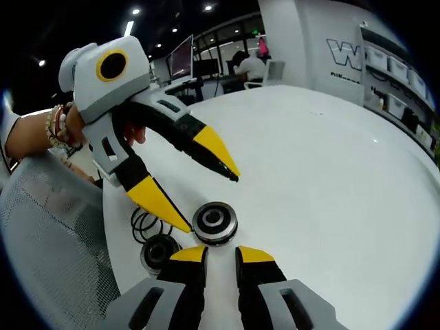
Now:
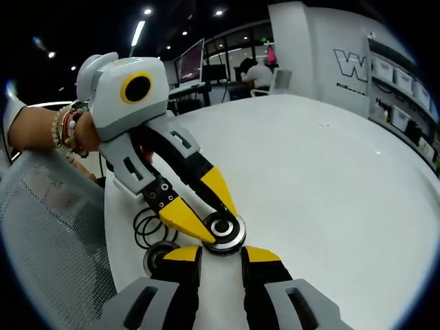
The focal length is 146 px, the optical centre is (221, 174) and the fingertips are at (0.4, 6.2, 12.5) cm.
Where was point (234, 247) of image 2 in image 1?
[225, 237]
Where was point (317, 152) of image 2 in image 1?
[311, 141]
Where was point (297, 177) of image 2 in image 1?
[290, 167]
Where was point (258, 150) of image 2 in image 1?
[251, 141]
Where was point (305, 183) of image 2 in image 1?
[298, 172]
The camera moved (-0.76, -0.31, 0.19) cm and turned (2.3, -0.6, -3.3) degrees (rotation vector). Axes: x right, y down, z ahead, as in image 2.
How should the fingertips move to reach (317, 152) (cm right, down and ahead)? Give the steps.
Match in image 1: (311, 141)
Lens distortion: too large to triangulate
Depth ≈ 23.9 cm
Right of the camera ≈ 18.8 cm
Down from the camera ≈ -4.4 cm
From the fingertips = (right, down, depth) - fingertips = (18.8, -4.4, 23.9) - (0.4, 6.2, 12.5) = (18.4, -10.6, 11.4) cm
Would closing now pinch that exact spot? no
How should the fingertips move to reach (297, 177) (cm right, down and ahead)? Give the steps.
Match in image 1: (290, 167)
Lens distortion: small
Without the rotation = (290, 167) rotated by (-2.3, 0.6, 3.3) degrees = (292, 177)
Shift in x = 292 - 297 = -5 px, too small to triangulate
Depth ≈ 19.1 cm
Right of the camera ≈ 10.9 cm
Down from the camera ≈ 0.5 cm
From the fingertips = (right, down, depth) - fingertips = (10.9, 0.5, 19.1) - (0.4, 6.2, 12.5) = (10.5, -5.7, 6.6) cm
Would closing now pinch that exact spot? no
